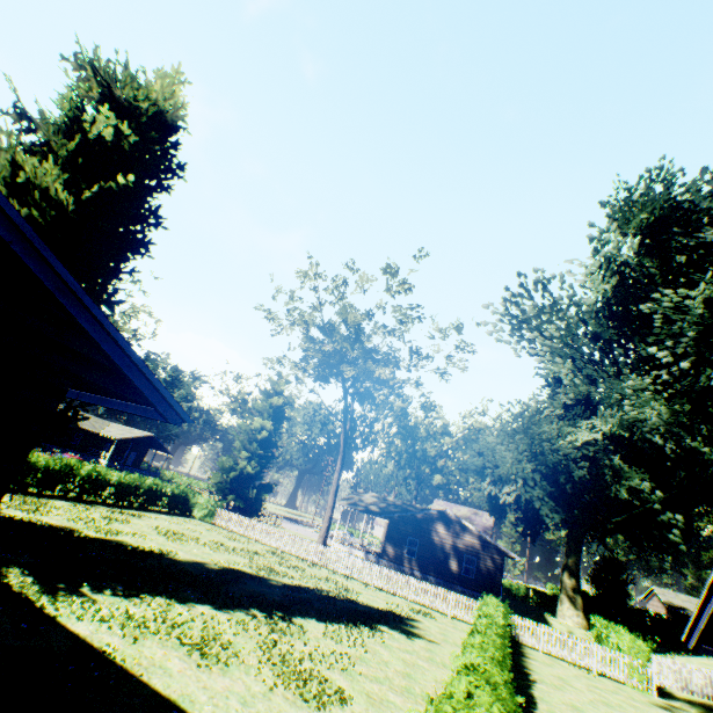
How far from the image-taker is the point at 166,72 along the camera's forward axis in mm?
17600

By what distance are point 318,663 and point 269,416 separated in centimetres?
3167

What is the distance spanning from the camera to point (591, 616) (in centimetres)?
3170

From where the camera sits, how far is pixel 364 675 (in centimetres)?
1046

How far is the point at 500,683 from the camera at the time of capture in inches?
300

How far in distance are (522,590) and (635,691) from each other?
34844 mm

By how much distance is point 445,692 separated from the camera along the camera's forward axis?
5999 millimetres

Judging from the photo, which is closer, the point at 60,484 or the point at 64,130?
the point at 64,130

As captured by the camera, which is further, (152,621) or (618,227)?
(618,227)

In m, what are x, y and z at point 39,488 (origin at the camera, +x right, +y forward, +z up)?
(-18.65, 21.52, -7.83)

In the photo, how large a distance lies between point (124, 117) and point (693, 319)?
22187 millimetres

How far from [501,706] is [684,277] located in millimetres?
11887

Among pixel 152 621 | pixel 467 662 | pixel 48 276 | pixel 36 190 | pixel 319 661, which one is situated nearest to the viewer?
pixel 48 276

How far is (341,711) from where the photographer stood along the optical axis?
820 cm

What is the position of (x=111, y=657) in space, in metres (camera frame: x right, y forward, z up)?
(-5.03, 7.49, -6.21)

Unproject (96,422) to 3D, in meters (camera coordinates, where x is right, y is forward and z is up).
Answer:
(-41.72, 58.90, -10.73)

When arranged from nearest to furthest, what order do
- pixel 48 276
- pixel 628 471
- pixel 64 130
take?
pixel 48 276
pixel 64 130
pixel 628 471

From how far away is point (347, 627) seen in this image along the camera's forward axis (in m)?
14.2

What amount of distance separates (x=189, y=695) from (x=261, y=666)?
8.19 ft

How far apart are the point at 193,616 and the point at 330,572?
1657cm

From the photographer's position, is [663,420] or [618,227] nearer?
[618,227]

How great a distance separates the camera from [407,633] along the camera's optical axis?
1610 cm

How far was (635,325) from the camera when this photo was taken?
13.0 meters
